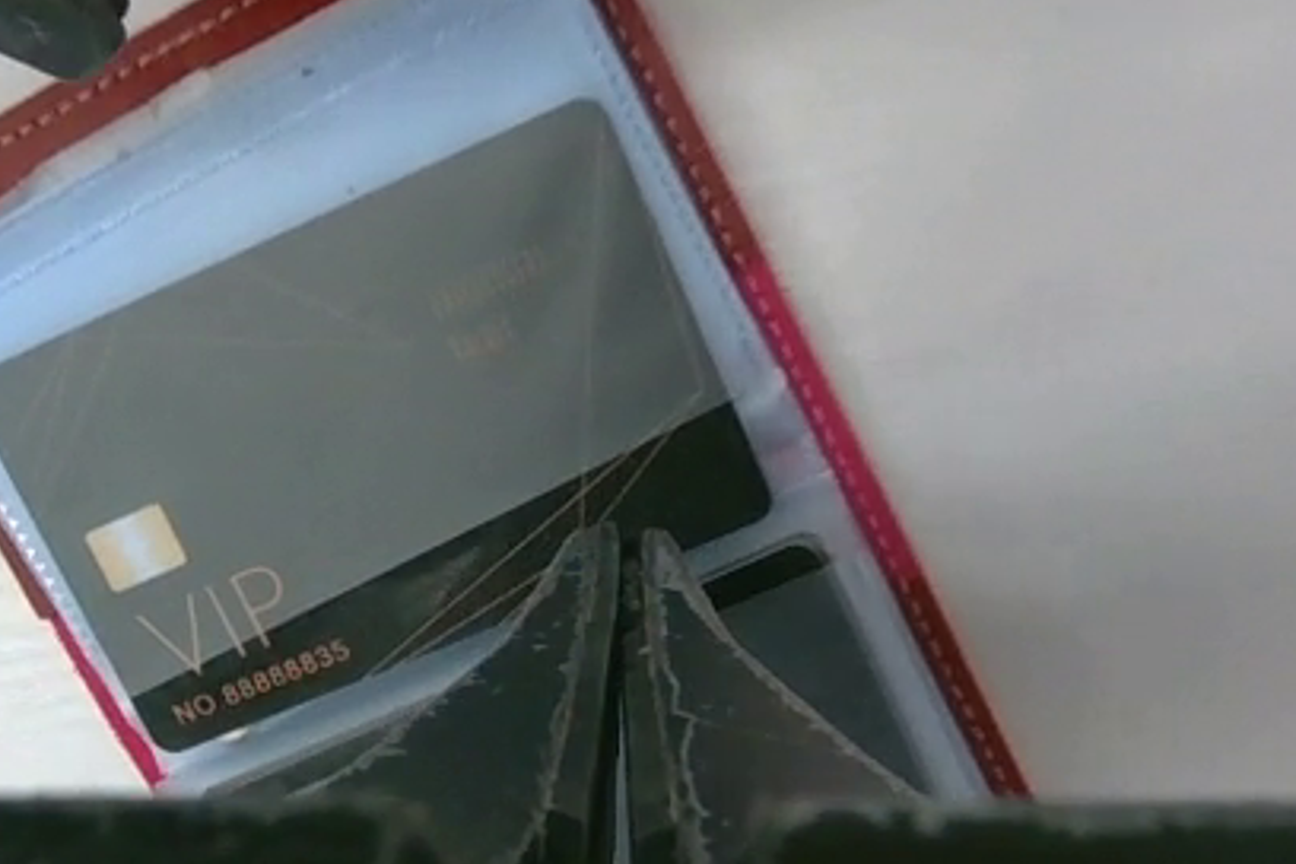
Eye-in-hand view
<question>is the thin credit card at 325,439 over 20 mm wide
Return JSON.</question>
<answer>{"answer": true}</answer>
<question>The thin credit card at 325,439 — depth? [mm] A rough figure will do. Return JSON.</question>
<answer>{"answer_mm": 168}</answer>
